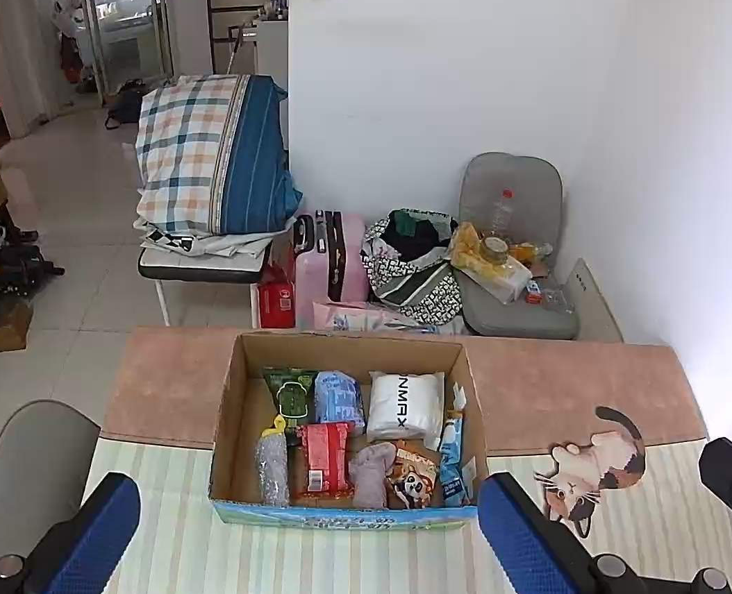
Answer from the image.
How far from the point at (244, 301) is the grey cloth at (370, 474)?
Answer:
134.5 centimetres
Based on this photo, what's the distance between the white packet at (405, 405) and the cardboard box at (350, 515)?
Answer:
19.2 centimetres
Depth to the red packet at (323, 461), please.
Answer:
52.4 centimetres
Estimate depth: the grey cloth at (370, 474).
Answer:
52.1 centimetres
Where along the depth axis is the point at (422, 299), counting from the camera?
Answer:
130.7 centimetres
